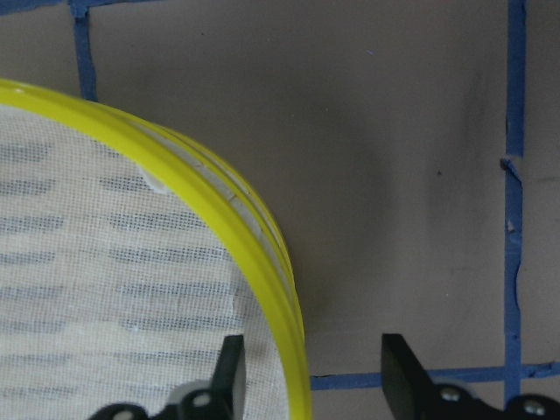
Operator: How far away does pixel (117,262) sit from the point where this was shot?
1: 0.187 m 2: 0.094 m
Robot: 1
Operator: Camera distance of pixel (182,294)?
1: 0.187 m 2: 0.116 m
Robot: 1
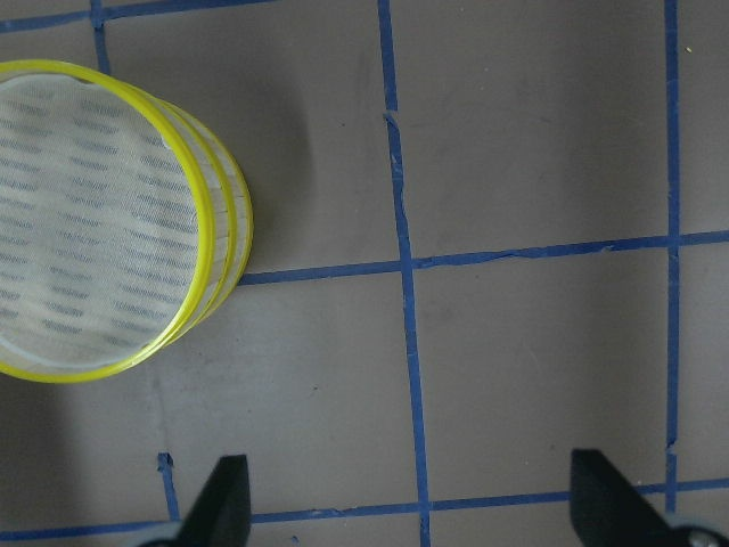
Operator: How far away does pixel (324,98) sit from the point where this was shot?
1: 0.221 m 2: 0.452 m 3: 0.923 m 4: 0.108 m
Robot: 2
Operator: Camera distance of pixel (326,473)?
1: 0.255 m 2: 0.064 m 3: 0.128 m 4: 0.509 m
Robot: 4
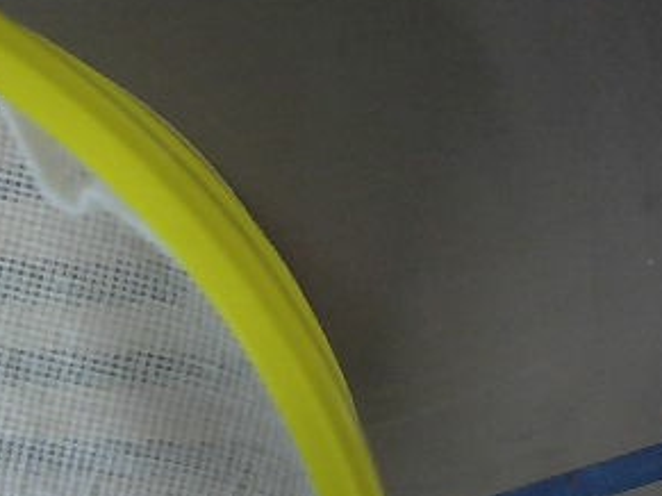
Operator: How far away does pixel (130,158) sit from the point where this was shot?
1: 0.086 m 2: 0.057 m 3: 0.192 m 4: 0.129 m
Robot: 4
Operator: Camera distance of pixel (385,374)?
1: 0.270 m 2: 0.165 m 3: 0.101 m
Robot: 1
